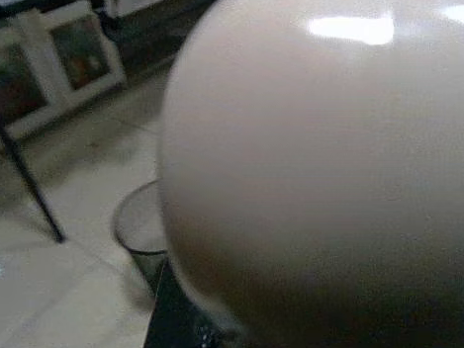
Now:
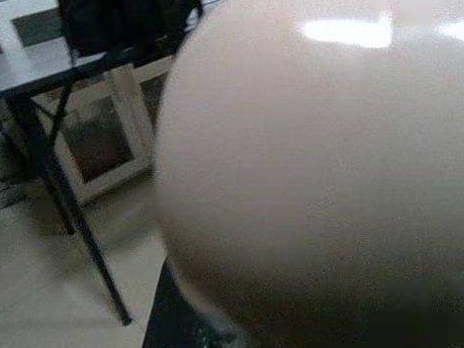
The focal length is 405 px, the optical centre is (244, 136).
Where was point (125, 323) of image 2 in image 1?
[58, 242]
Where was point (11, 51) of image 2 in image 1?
out of view
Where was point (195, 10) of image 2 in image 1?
out of view
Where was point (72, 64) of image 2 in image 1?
out of view
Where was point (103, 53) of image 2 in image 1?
out of view
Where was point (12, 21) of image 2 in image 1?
out of view
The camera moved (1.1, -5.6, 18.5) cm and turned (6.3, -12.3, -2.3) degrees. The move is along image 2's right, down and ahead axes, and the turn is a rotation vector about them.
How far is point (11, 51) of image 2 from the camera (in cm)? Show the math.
In image 1: out of view, so can't triangulate
Depth ≈ 124.7 cm
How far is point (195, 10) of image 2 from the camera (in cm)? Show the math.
In image 1: out of view, so can't triangulate
Depth ≈ 92.3 cm
